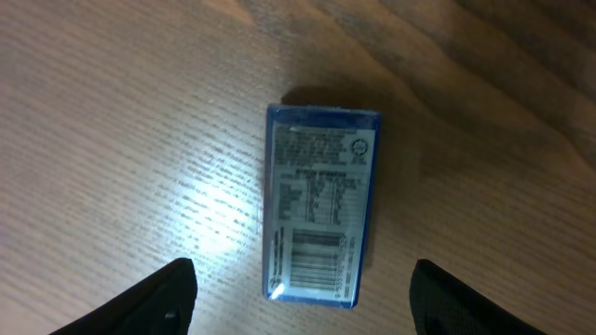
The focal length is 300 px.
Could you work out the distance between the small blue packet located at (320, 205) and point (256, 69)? Roughly 60 mm.
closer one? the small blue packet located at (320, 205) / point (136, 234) The small blue packet located at (320, 205) is closer.
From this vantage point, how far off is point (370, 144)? The depth is 104 mm.
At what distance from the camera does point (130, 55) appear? Maybe 125 mm.
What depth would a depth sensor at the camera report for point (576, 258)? Point (576, 258) sits about 130 mm away.
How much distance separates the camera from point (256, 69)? It's about 122 mm away.
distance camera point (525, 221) Looks like 128 mm.
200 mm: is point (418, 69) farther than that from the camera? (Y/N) N
